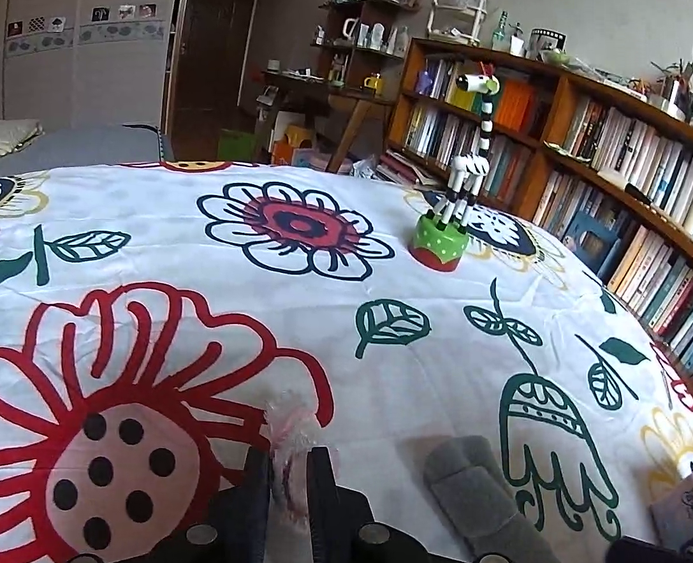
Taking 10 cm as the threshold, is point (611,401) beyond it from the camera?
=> yes
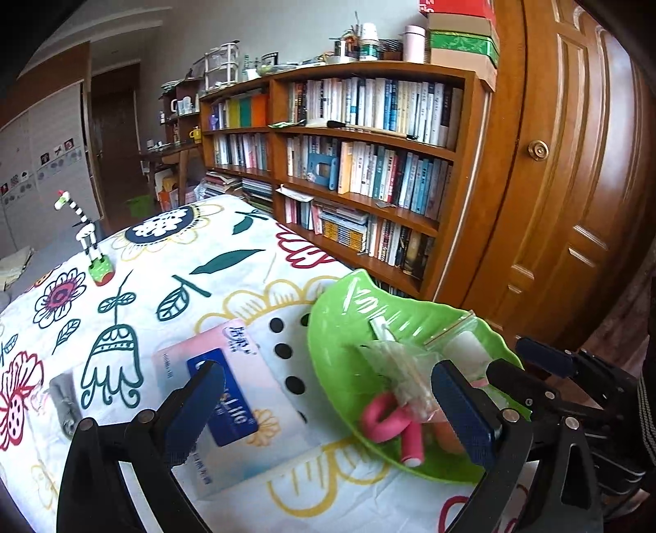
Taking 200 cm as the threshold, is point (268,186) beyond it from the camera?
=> no
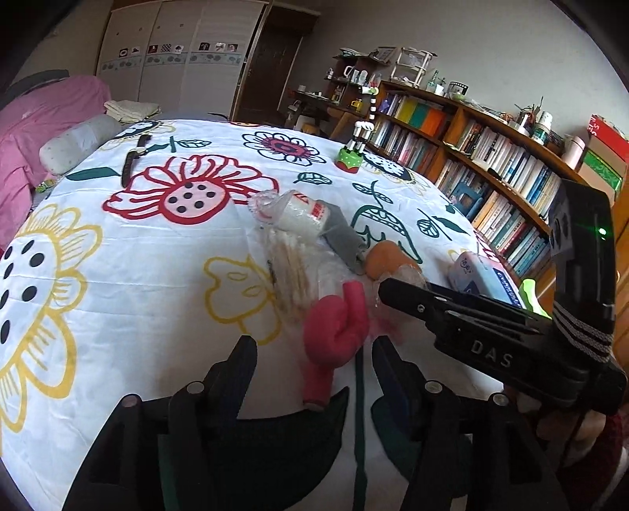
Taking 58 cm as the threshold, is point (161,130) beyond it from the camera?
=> no
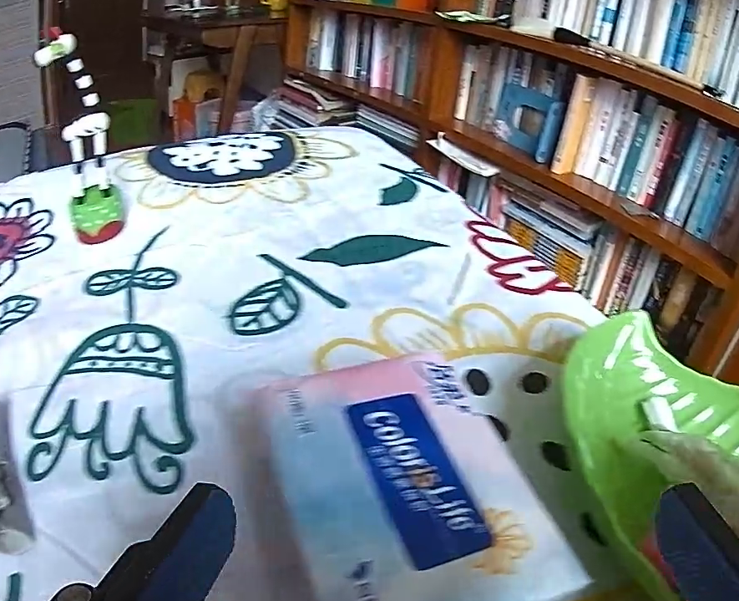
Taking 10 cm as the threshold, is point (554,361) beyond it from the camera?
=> yes
